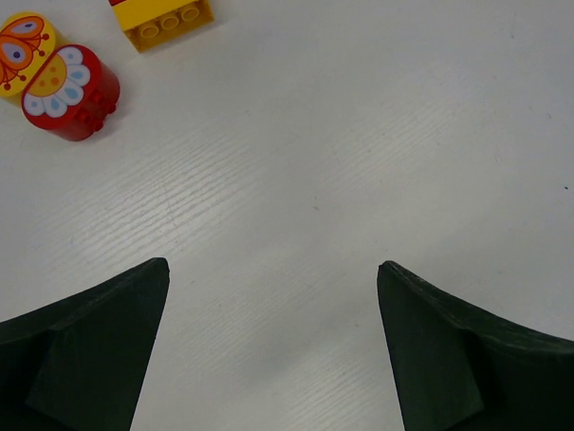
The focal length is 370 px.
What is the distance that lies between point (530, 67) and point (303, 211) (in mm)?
210

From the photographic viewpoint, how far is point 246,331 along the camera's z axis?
27.1 centimetres

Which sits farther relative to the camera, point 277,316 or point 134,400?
point 277,316

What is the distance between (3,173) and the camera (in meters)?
0.274

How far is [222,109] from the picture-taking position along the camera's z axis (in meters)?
0.281

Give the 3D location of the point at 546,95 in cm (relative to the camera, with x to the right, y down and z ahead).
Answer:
(20.1, -9.3, 28.8)

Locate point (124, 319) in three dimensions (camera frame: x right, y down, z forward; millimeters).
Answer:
(-48, 31, 108)

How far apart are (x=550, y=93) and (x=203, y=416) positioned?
360 mm

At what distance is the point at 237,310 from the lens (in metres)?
0.272

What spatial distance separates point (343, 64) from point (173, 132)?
0.459ft

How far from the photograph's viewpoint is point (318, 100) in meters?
0.284

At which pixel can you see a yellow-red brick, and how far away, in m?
[164,16], 0.263 m

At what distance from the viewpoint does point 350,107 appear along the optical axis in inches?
11.17

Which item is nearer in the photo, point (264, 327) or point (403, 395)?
point (403, 395)

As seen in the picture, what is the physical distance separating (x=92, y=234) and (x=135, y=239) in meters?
0.032

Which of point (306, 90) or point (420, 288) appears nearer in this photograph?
point (420, 288)

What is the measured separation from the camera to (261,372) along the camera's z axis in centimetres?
26.9

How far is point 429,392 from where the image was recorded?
0.311ft
